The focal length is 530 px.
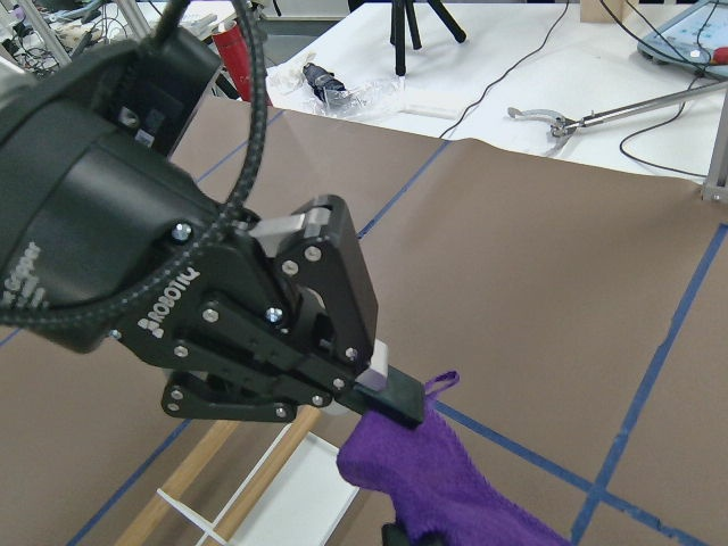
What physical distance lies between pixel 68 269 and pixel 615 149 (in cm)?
89.2

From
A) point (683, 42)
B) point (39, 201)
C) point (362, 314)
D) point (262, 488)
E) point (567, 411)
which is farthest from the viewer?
point (683, 42)

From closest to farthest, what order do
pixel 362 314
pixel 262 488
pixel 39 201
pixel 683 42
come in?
pixel 39 201
pixel 362 314
pixel 262 488
pixel 683 42

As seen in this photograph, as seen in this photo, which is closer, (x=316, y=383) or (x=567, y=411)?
(x=316, y=383)

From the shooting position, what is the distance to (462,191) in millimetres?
746

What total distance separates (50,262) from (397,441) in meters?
0.146

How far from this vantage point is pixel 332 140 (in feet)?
3.109

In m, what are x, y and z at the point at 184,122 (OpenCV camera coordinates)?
(-0.072, -0.059, 0.210)

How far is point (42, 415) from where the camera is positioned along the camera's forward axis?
0.684 metres

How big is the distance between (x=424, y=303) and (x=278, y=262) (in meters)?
0.454

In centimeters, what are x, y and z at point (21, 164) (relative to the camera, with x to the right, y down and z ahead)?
(-10.3, -3.2, 15.7)

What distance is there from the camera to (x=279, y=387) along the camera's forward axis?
223 millimetres

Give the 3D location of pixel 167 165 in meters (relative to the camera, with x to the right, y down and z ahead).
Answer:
(-0.070, -0.038, 0.186)

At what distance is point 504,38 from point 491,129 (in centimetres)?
37.0

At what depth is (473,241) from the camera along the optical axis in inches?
26.55

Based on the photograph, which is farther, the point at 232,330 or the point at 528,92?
the point at 528,92

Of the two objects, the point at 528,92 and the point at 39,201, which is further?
the point at 528,92

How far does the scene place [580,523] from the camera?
42.5 centimetres

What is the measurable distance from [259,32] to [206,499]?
0.490 meters

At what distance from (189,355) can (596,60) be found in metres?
1.107

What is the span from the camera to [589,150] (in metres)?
0.887

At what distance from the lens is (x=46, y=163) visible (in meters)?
0.160

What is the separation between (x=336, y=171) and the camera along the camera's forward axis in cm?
87.6
